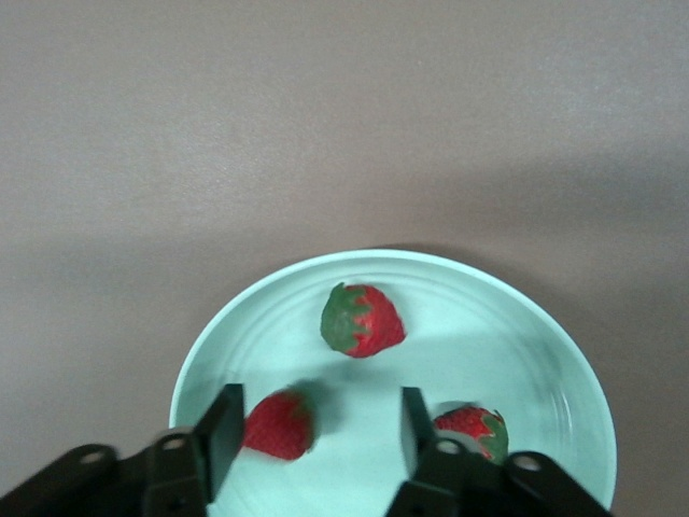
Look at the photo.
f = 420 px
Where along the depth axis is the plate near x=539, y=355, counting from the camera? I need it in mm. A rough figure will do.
179 millimetres
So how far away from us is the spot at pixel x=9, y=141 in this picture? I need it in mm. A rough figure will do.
207 millimetres
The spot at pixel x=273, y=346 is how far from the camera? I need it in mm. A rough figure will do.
205 millimetres
